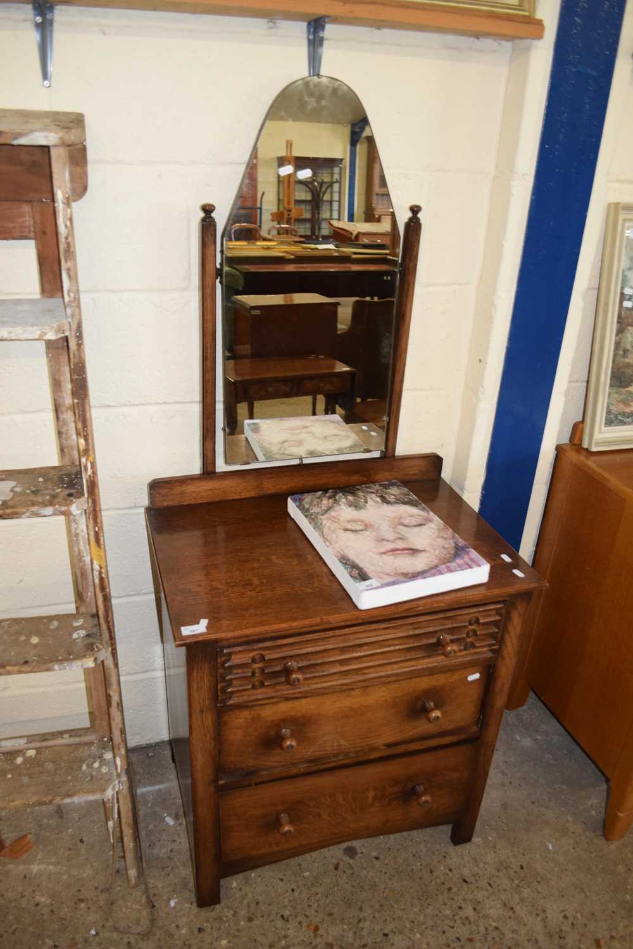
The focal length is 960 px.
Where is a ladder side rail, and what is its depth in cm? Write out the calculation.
Pixel: (90, 498)
Edge pixels: (56, 145), (136, 880)
Apparent size = sqrt((136 - 56)**2 + (880 - 145)**2) = 739 px
Real size ~ 133.9 cm
Distance from the camera = focal length * real size / apparent size = 960 * 133.9 / 739 = 173.9 cm
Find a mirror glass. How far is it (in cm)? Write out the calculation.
Pixel: (309, 284)
Edge pixels: (298, 460), (321, 76)
Apparent size = sqrt((321 - 298)**2 + (460 - 76)**2) = 385 px
Real size ~ 82.2 cm
Distance from the camera = focal length * real size / apparent size = 960 * 82.2 / 385 = 205.0 cm
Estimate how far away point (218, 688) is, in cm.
182.1
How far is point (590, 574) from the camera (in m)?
2.319
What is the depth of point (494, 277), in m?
2.116
